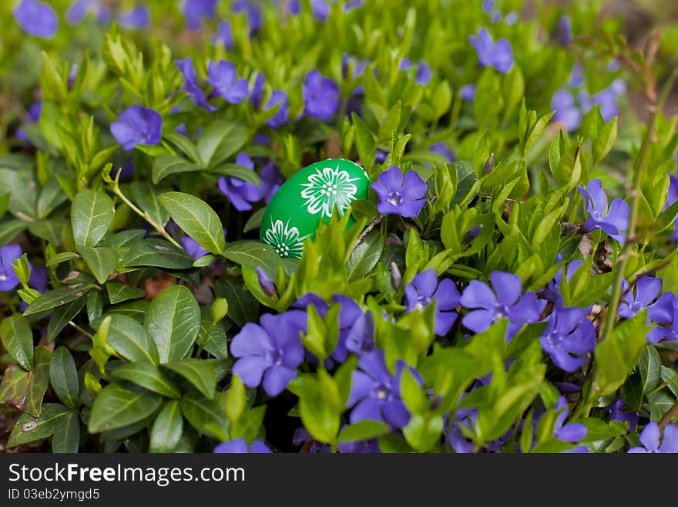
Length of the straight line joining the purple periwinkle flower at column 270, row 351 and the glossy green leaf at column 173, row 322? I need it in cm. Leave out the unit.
5.3

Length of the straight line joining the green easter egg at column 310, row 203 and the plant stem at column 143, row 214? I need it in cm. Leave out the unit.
8.2

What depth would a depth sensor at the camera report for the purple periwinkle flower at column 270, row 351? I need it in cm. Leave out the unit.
40.9

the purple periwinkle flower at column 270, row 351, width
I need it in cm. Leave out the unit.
3.4

